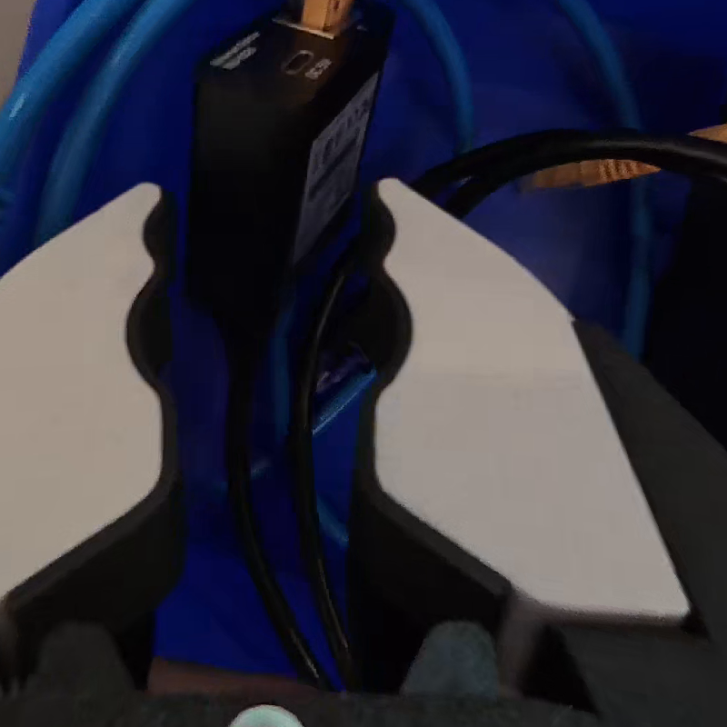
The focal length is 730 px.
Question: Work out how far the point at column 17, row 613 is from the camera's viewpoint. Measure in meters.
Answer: 0.063 meters.

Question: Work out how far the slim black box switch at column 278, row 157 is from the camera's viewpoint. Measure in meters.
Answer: 0.117 meters.

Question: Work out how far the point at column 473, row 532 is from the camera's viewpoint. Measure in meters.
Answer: 0.073 meters.

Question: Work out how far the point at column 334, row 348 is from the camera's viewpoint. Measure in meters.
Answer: 0.189 meters.

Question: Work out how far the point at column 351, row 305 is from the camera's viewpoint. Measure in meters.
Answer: 0.174 meters.

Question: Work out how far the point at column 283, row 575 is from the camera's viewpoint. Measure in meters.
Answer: 0.222 meters.

